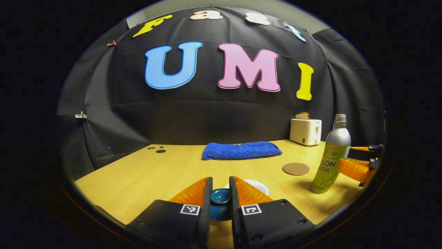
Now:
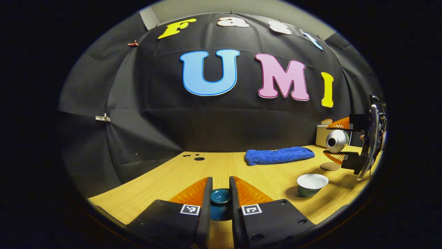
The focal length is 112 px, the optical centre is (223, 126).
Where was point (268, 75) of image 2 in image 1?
[230, 65]
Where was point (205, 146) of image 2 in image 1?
[170, 138]
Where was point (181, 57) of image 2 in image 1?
[146, 53]
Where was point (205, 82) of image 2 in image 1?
[164, 76]
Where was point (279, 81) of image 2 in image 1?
[244, 70]
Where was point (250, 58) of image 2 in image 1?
[214, 49]
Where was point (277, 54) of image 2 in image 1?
[245, 44]
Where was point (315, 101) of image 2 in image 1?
[288, 93]
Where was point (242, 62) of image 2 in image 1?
[204, 54]
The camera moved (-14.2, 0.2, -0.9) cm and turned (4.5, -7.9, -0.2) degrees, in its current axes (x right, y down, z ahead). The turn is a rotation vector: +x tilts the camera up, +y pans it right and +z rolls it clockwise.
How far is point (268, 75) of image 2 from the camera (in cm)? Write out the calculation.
Same point in image 1: (230, 65)
Lens distortion: too large to triangulate
Estimated depth: about 54.2 cm
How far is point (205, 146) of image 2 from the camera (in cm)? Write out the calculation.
Same point in image 1: (170, 138)
Lens distortion: too large to triangulate
Estimated depth: about 66.8 cm
